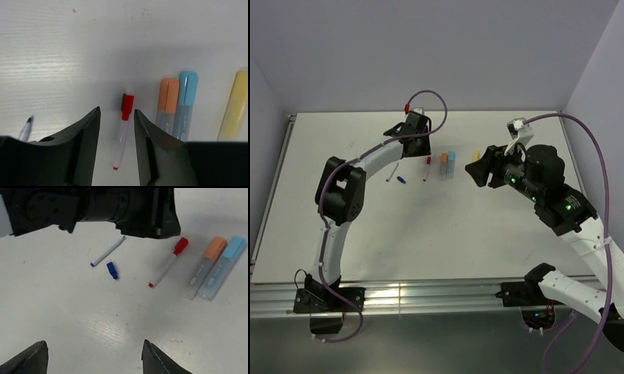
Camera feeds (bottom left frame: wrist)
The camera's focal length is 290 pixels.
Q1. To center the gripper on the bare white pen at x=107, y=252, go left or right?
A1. Right.

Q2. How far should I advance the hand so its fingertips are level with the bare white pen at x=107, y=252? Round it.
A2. Approximately 38 centimetres.

